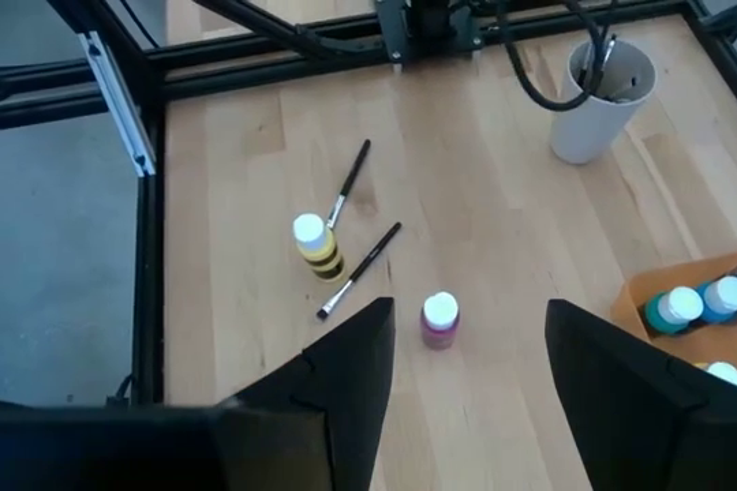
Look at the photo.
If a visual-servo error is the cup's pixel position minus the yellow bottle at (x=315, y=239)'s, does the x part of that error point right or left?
Right
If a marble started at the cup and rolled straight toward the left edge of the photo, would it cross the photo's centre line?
Yes
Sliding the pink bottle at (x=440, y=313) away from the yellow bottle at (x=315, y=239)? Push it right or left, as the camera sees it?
Right
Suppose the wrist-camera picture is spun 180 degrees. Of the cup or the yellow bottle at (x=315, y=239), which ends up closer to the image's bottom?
The cup
